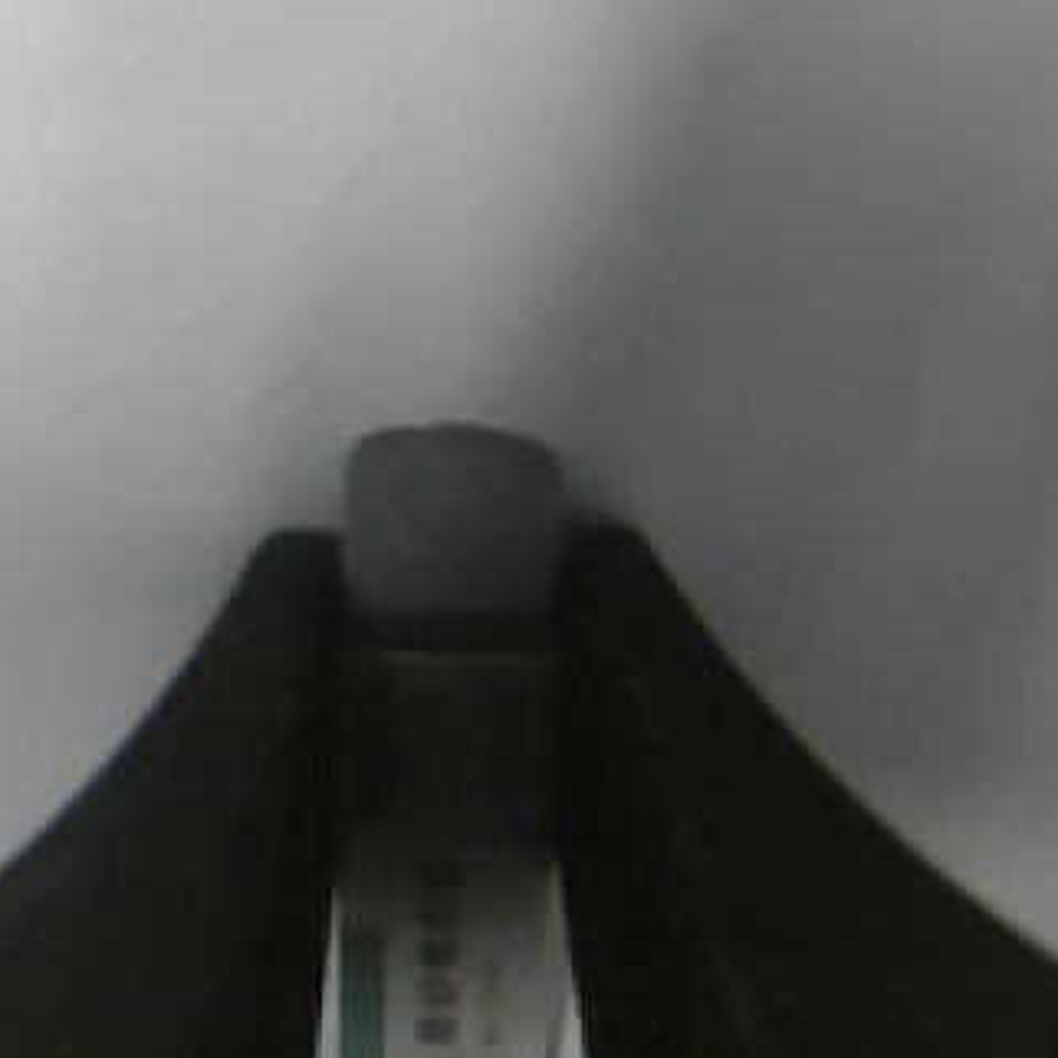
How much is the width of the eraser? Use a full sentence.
To grasp the eraser, the gripper must open about 0.6 inches.
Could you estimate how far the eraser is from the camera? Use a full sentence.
The eraser sits 4.3 inches from the camera.
